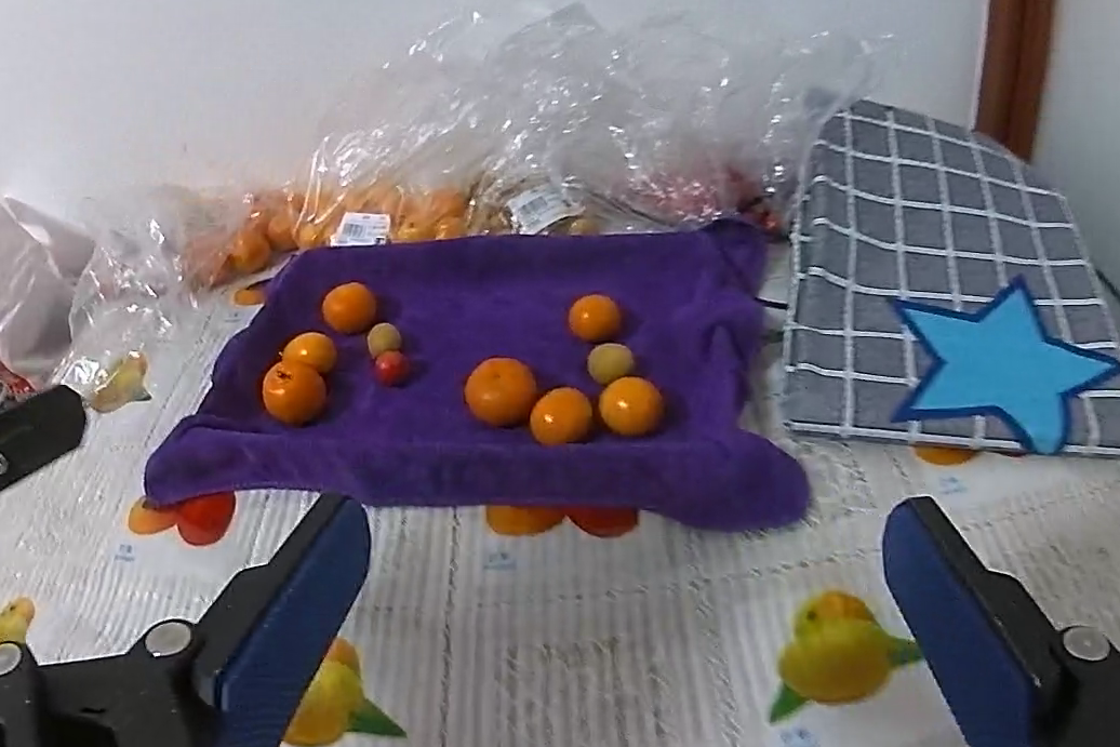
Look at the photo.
<question>is the small orange fruit at (x=503, y=388) less than 0.02 m across</question>
<answer>No</answer>
<question>To get the purple towel at (x=461, y=299) over to the grey checked cloth at (x=917, y=208), would it have to go right or left in the image?</question>
<answer>Right</answer>
<question>Given that the small orange fruit at (x=503, y=388) won't move, must the grey checked cloth at (x=917, y=208) go left or right to reach it?</question>
<answer>Left</answer>
<question>In the wrist camera image, does the blue star at (x=995, y=363) need to be moved right or left to be at the purple towel at (x=461, y=299)?</question>
<answer>Left</answer>
<question>The small orange fruit at (x=503, y=388) stays where it is. Does the grey checked cloth at (x=917, y=208) need to move up or down in the image to get there?</question>
<answer>Down</answer>
